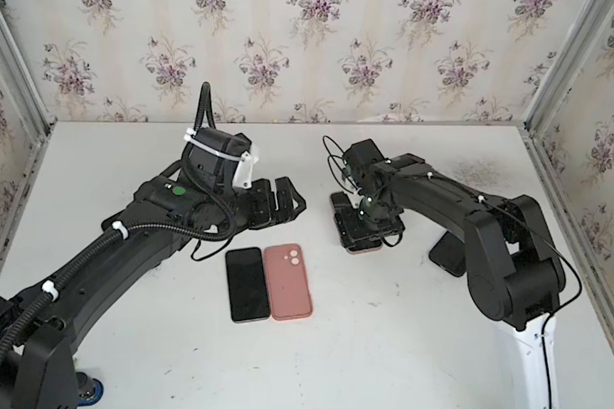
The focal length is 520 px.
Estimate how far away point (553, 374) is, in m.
0.626
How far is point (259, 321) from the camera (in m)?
0.923
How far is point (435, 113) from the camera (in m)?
1.281
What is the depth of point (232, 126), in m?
1.268
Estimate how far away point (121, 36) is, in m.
1.138
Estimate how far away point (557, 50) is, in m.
1.154
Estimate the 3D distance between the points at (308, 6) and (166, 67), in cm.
34.7
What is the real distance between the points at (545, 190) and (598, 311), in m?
0.284
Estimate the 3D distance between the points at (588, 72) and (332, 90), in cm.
54.6
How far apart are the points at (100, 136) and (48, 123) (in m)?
0.130
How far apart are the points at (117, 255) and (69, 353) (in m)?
0.107
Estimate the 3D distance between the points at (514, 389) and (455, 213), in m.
0.227
